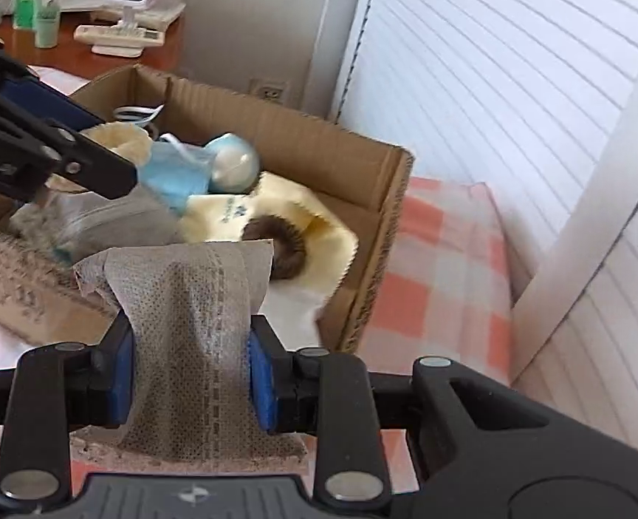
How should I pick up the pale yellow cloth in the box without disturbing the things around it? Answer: Pinch a free edge of it and lift slowly, taking care not to drag along the brown ring resting against it.
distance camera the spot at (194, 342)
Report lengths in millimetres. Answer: 131 millimeters
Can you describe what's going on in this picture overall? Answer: A black gripper with blue pads is holding a piece of grey, textured fabric in front of an open cardboard box. The box contains a jumble of soft items, including something light blue, a pale yellow cloth and a fuzzy brown ring. It sits on a red and white checked tablecloth beside a white slatted surface, with a wooden surface holding a few objects in the background.
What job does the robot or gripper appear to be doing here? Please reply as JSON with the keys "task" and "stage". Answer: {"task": "moving a piece of soft grey fabric into or out of a cardboard box", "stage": "the fabric is held between the gripper's jaws"}
